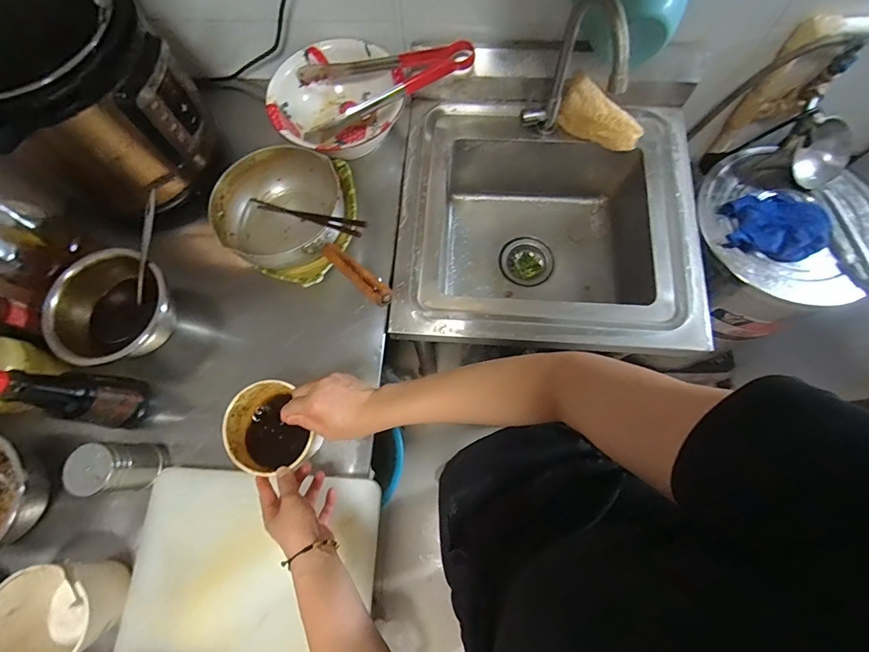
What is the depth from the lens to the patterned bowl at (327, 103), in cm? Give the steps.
Edge pixels: (265, 98), (406, 98)
Physical size across the line of sight ≈ 24.7 cm
Size in pixels = 406 - 265 = 141 px
Focal length ≈ 410 px
Distance = focal length * physical size / size in pixels = 410 * 24.7 / 141 = 71.8 cm
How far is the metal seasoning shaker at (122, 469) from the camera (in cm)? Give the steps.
Edge pixels: (63, 465), (170, 465)
Physical size across the line of sight ≈ 14.2 cm
Size in pixels = 170 - 63 = 107 px
Distance = focal length * physical size / size in pixels = 410 * 14.2 / 107 = 54.4 cm
